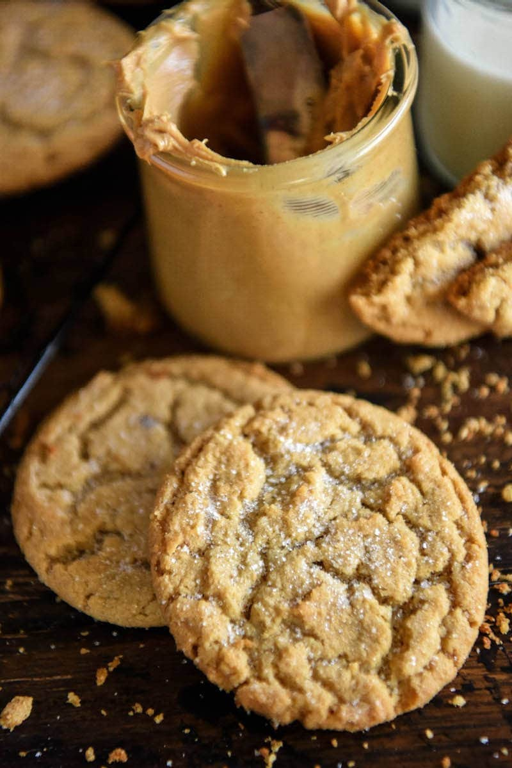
**Question:** Is the peanut butter cookie at (320,562) out past 10 centimetres from the camera?
**Answer:** Yes.

**Question:** Is the spot at pixel (314,644) out past 51 centimetres from the camera?
**Answer:** No.

**Question:** Is the spot at pixel (264,412) out past 50 centimetres from the camera?
**Answer:** No.

**Question:** Is the spot at pixel (427,371) out past 10 centimetres from the camera?
**Answer:** Yes.

